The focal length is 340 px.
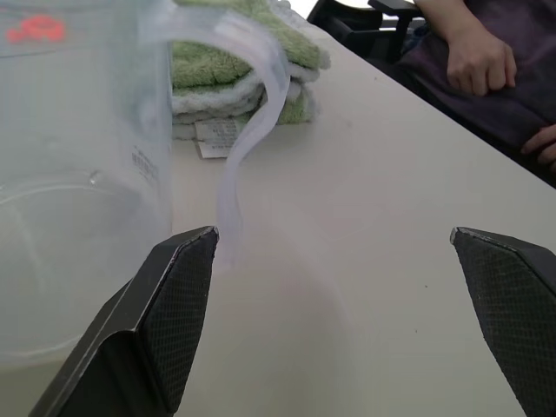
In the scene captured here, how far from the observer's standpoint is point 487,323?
0.262ft

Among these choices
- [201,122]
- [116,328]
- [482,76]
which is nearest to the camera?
[116,328]

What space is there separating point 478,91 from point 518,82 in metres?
0.068

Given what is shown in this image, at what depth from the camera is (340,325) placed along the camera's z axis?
0.139 meters

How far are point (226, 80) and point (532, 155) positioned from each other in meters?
0.560

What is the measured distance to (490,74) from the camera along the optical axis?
548 mm

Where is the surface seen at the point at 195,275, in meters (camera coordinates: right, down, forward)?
(-0.018, 0.015, 0.077)

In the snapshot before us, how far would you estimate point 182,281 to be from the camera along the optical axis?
0.070 m

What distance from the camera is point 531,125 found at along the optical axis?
0.564 m

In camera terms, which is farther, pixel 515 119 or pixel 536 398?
pixel 515 119

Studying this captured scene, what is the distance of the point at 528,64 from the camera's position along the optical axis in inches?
22.19

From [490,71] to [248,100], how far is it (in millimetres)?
513

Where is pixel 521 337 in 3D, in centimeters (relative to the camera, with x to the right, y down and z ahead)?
(5.1, 2.7, 6.9)

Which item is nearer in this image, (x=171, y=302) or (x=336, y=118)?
(x=171, y=302)

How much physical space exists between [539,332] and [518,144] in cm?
62.9

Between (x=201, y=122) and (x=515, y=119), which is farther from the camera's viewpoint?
(x=515, y=119)

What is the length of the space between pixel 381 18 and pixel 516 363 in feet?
2.847

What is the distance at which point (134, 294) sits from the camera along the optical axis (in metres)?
0.063

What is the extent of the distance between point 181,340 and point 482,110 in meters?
0.683

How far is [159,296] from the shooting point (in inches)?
2.43

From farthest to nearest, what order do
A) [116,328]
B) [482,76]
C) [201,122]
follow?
[482,76] → [201,122] → [116,328]

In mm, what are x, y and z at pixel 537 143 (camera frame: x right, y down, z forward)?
(414, -101, 526)

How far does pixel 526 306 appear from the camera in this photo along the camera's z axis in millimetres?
69
